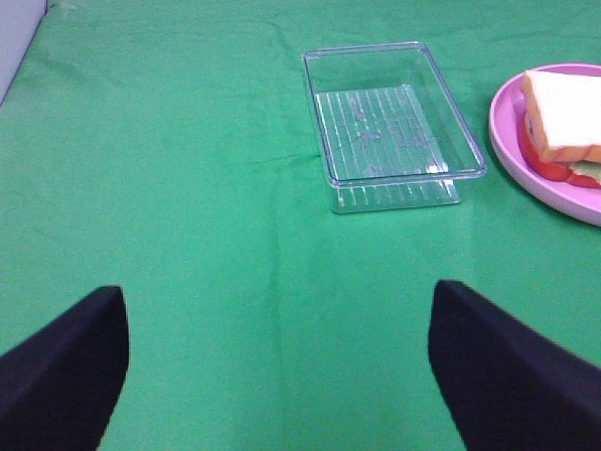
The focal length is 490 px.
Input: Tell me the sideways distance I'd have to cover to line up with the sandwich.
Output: right by 9.9 inches
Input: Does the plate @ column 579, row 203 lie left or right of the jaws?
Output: right
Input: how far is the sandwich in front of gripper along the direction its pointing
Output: roughly 12.7 inches
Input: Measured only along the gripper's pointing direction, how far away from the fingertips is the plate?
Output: roughly 11.0 inches
